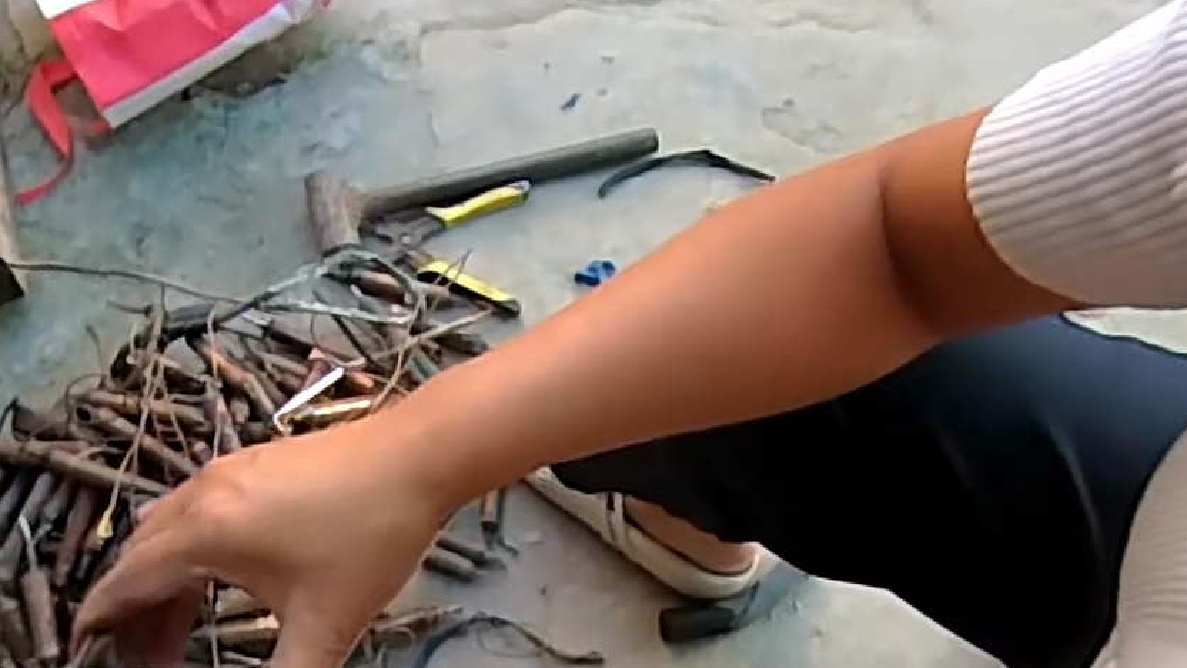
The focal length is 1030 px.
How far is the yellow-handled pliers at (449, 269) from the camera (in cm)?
102.5
